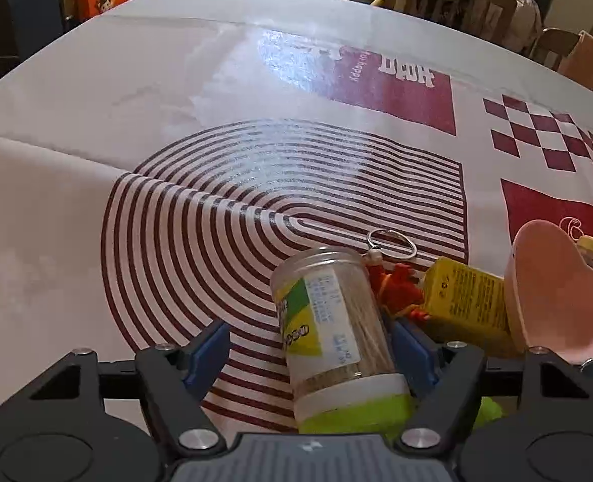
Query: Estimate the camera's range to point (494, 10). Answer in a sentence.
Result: Relative to the camera, point (494, 10) sits at a depth of 42.3 inches.
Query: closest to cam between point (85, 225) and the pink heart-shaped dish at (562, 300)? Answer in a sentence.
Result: Comparing point (85, 225) with the pink heart-shaped dish at (562, 300), the nearer to the camera is the pink heart-shaped dish at (562, 300).
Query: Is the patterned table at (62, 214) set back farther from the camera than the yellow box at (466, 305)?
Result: yes
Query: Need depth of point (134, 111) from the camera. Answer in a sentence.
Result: From where the picture was taken, point (134, 111) is about 10.7 inches away.
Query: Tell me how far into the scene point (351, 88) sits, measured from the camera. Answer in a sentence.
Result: The camera depth at point (351, 88) is 12.8 inches.
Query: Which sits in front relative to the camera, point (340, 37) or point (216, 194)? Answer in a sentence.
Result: Comparing point (340, 37) with point (216, 194), the nearer to the camera is point (216, 194).
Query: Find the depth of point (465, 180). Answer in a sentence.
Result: Point (465, 180) lies at roughly 10.4 inches from the camera.
